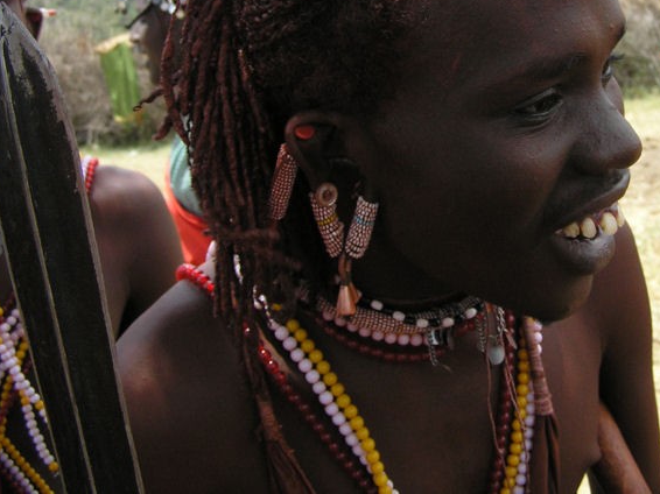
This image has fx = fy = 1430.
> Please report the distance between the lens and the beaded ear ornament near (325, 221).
The depth of the beaded ear ornament near (325, 221) is 83.6 centimetres.
